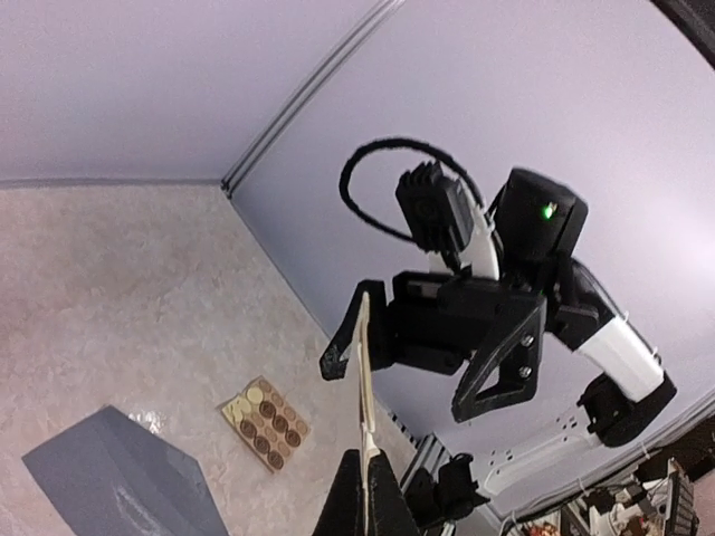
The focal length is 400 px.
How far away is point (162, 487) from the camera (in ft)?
1.153

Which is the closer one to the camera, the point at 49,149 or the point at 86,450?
the point at 86,450

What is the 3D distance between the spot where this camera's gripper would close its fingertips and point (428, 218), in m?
0.161

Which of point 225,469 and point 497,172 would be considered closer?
point 225,469

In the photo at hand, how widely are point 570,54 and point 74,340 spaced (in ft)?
2.916

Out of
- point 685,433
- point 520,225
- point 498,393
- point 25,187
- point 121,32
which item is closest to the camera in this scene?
point 498,393

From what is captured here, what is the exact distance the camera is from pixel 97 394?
36.4cm

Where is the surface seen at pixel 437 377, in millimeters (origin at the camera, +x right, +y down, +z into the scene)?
(161, 223, 776)

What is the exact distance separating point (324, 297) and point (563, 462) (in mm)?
633

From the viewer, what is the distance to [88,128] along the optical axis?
0.482 m

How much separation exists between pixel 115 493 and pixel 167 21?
1.931 ft

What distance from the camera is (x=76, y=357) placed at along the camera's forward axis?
1.215 ft

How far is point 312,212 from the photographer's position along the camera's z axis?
0.834m

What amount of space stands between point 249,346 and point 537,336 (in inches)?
18.86

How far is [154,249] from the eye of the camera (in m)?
0.575

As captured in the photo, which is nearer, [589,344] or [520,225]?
[520,225]

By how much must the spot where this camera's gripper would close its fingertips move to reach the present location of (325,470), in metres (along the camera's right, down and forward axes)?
(-0.050, 0.251, 0.442)

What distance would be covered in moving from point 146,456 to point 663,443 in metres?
0.869

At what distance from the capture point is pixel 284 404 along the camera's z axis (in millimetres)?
568

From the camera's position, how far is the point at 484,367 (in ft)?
0.685

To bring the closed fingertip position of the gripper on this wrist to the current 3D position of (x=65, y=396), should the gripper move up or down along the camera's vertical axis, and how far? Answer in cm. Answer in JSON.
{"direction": "down", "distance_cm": 8.9}

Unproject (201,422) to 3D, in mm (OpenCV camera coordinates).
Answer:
(-199, 195, 447)

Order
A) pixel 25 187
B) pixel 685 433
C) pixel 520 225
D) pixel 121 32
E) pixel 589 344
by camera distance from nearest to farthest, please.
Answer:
1. pixel 520 225
2. pixel 589 344
3. pixel 121 32
4. pixel 25 187
5. pixel 685 433

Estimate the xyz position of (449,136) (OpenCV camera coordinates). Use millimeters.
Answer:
(169, -245, 694)

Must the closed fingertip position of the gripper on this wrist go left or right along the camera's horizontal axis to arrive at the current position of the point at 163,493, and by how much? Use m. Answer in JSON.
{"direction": "left", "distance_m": 0.214}

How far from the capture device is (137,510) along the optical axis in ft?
1.022

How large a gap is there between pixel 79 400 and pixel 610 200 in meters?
0.833
